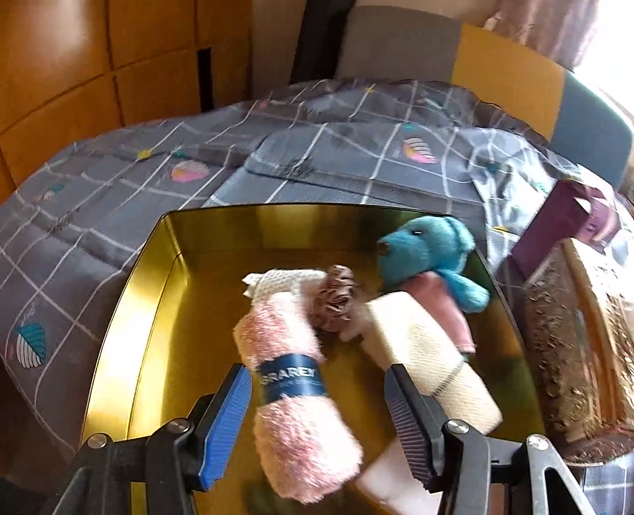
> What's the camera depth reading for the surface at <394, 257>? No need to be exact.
20 cm
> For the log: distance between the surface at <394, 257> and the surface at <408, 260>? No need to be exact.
1 cm
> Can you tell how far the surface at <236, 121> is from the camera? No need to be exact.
54 cm
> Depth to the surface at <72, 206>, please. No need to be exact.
35 cm
